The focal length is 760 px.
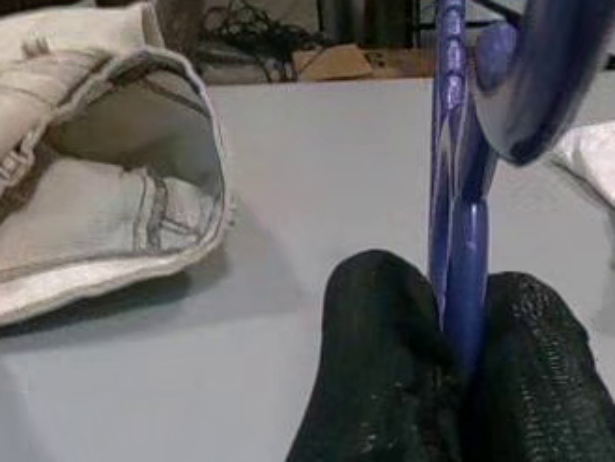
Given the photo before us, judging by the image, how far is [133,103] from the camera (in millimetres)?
420

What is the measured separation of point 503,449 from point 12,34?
1.518 feet

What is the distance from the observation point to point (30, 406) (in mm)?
317

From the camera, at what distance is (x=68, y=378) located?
33.5 centimetres

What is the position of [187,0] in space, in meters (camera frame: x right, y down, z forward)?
(-0.203, -0.395, 1.331)

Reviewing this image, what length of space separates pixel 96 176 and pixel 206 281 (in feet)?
0.258

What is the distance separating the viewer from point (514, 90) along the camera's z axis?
5.9 cm

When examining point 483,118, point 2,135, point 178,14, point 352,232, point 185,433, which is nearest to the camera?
point 483,118

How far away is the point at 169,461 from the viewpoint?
283 millimetres

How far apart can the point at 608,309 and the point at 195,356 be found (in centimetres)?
19.8

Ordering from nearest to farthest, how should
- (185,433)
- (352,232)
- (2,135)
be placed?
(185,433) < (2,135) < (352,232)

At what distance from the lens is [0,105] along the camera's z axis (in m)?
0.385

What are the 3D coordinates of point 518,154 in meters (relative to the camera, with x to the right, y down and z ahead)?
(0.018, -0.006, 0.062)

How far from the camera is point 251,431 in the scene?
0.296 metres

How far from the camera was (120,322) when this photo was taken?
374 mm

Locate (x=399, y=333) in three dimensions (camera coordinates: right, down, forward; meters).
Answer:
(0.009, 0.010, 0.072)

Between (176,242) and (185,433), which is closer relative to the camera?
(185,433)

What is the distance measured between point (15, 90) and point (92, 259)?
0.299 feet

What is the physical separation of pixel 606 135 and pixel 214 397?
0.355m

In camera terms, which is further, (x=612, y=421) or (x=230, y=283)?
(x=230, y=283)

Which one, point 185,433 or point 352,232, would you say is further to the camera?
point 352,232

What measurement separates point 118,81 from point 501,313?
1.143ft

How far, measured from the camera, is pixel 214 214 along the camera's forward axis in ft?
1.298
